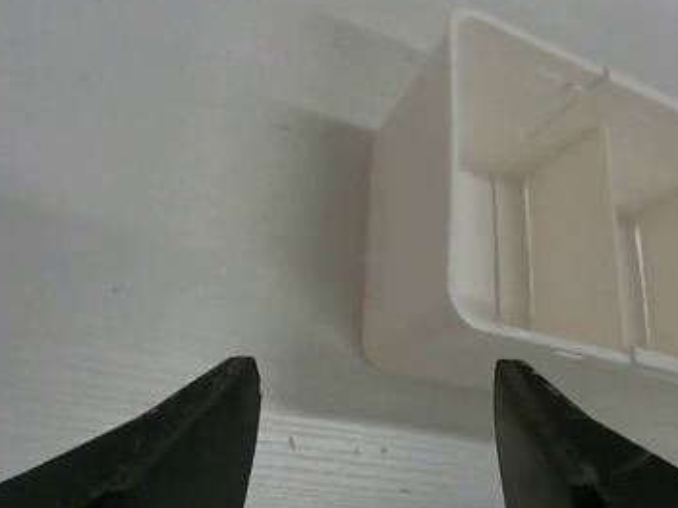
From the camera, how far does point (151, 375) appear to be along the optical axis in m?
0.30

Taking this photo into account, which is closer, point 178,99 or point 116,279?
point 116,279

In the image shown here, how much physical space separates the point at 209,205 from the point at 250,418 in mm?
200

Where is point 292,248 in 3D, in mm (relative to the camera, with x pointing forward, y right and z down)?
(346, -20, -2)

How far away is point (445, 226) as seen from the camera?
0.27 m

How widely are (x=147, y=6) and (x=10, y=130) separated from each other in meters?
0.09

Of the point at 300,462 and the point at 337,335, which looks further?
the point at 337,335

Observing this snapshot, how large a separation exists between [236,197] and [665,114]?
0.21 meters

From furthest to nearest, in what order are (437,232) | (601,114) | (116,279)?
(601,114), (116,279), (437,232)

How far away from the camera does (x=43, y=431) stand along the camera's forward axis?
0.27 m

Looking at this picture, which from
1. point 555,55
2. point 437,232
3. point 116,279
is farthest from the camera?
point 555,55

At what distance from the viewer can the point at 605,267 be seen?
34.4 centimetres

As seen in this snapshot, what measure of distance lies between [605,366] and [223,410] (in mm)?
211

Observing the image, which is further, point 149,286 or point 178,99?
point 178,99

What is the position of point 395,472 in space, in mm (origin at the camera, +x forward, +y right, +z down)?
(327, 25, 96)

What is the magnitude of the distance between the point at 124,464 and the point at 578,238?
312 mm

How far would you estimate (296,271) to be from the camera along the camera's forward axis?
34.2 cm

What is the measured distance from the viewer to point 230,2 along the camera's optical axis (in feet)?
1.25

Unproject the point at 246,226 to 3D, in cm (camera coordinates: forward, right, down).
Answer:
(33.9, -4.0, -1.1)

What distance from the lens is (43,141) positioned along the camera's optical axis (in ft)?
1.03

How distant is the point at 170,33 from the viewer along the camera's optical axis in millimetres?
358

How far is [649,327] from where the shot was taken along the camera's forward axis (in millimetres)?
422

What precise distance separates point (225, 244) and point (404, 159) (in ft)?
0.28
